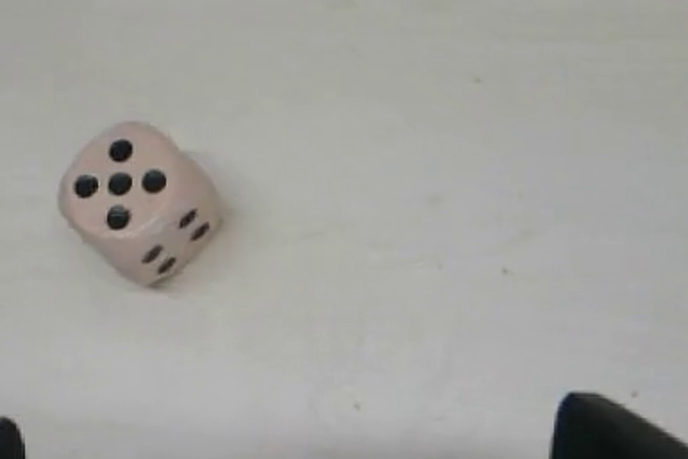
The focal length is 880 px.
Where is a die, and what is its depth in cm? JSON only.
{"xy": [136, 197], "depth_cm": 19.7}
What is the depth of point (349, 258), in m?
0.216
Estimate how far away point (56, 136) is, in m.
0.238
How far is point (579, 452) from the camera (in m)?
0.110
